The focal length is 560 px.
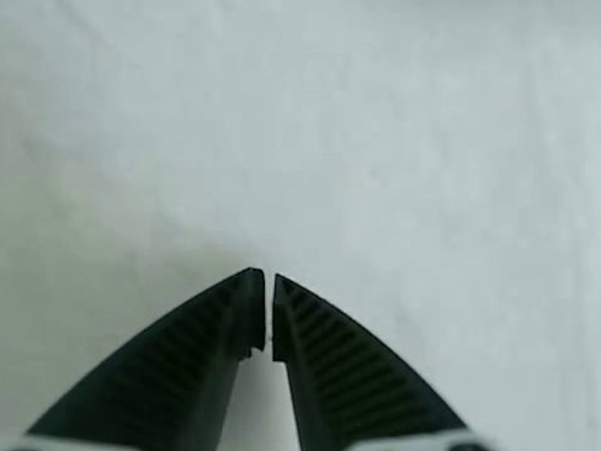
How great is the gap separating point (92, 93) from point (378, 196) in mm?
77

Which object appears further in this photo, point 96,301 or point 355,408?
point 96,301

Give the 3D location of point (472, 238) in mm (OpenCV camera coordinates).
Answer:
(41, 3, 135)

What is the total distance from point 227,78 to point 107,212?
45mm

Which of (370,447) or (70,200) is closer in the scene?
(370,447)

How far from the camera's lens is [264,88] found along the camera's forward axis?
0.139m

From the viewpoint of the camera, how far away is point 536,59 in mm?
137

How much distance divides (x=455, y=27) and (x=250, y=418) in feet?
0.352

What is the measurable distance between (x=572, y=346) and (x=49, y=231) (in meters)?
0.128

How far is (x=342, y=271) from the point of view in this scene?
136 millimetres

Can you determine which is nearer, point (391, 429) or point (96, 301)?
point (391, 429)

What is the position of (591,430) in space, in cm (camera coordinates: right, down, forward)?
(6.5, 4.6, 13.1)

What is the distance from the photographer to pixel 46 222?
5.47 inches

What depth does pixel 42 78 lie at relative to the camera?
0.141 m

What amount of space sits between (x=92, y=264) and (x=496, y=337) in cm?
9.8

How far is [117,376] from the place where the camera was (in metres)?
0.095

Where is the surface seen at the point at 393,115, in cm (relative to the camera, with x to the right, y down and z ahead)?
(2.3, -2.7, 13.7)

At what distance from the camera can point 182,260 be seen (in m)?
0.137

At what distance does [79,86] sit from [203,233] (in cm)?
5.0

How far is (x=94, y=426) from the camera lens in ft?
0.275

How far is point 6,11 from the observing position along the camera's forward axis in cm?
14.3
